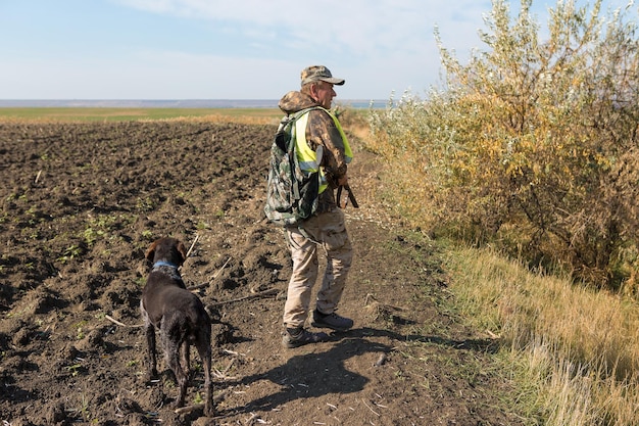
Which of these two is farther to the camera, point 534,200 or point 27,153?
point 27,153

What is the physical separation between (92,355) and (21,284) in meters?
2.24

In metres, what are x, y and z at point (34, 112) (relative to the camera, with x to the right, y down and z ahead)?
(-39.62, -13.89, 73.81)

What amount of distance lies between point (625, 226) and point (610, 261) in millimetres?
1062

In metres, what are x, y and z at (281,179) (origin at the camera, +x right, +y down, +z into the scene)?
(-0.32, -0.28, 4.42)

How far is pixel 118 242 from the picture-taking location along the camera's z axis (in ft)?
26.5

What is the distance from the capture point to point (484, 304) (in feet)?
19.5

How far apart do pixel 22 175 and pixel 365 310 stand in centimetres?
1008

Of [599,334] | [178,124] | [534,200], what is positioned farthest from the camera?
[178,124]

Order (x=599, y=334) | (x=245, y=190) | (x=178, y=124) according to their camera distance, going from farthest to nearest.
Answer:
(x=178, y=124) > (x=245, y=190) > (x=599, y=334)

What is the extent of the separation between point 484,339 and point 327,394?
1972 millimetres

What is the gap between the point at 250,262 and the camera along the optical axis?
23.1ft

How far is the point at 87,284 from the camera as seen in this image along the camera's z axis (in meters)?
6.39

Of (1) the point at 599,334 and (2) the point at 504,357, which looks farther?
(1) the point at 599,334

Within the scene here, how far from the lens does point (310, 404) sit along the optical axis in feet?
12.6

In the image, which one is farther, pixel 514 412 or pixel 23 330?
pixel 23 330

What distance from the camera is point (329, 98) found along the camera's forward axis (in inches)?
171

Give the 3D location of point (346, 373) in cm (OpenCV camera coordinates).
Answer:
(21, 127, 420)

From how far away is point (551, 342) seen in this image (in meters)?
5.09

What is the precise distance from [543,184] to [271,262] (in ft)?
14.0

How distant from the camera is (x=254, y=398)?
4035mm

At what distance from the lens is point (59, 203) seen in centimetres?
977

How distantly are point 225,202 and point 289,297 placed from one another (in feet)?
20.8
